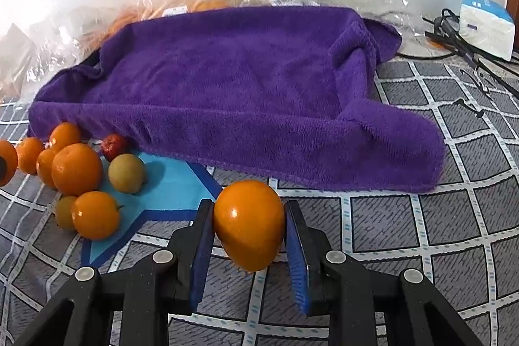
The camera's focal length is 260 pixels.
If a vertical line swept across the image from right to left, which would it hit last: the stray orange seen at (94, 209) or the smooth orange seen at (247, 209)? the stray orange
If this image were displayed normally, would the stray orange seen at (94, 209) show up on the left or right half? left
